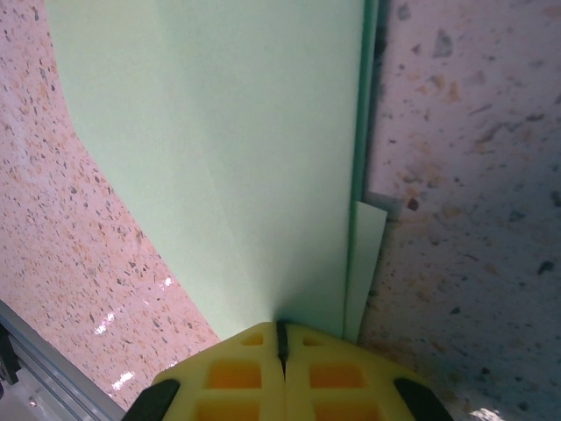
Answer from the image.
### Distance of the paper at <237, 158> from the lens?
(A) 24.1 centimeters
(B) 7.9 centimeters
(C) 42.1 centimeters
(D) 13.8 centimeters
B

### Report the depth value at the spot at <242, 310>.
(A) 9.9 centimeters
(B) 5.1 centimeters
A

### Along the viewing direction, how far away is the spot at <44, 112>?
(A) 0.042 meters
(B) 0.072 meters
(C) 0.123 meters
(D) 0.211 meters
C

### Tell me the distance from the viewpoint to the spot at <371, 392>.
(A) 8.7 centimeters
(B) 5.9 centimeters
B

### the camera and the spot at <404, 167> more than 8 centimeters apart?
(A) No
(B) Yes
A

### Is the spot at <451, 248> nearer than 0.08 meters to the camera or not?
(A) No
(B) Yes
B

